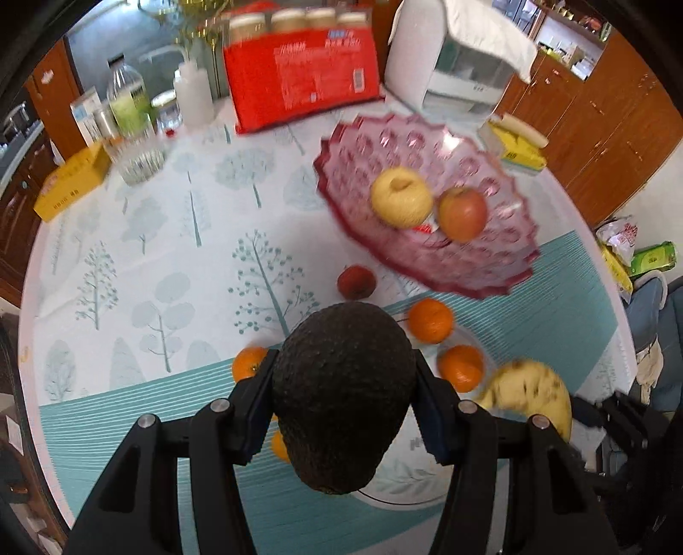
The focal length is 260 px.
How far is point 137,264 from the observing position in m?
0.245

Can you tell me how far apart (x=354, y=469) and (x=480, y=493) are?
0.055 m

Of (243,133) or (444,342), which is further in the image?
(243,133)

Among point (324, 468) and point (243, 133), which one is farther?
point (243, 133)

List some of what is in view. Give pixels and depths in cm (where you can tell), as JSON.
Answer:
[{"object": "pink glass dish", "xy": [503, 273]}, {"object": "red apple", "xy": [463, 209], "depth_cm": 26.1}, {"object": "small red fruit", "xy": [356, 282], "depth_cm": 23.9}, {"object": "yellow apple", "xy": [401, 197], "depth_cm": 25.5}]

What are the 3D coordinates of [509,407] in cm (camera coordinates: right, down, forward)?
(10.3, 7.2, 12.4)

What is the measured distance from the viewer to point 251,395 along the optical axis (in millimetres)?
81

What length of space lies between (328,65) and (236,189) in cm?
26.0

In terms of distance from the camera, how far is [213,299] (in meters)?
0.244

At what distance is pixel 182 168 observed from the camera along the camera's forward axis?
1.017 feet

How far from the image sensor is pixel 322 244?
0.930ft

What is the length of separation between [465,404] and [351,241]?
235 millimetres

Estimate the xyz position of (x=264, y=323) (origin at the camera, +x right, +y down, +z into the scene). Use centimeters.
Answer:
(-7.1, 3.3, 24.2)

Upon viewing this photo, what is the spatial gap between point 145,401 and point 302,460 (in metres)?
0.215

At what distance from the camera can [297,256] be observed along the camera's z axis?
27.4 centimetres

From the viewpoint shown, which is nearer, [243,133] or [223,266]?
[223,266]

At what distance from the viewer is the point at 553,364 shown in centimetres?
26.0

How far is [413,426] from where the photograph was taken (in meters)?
0.219
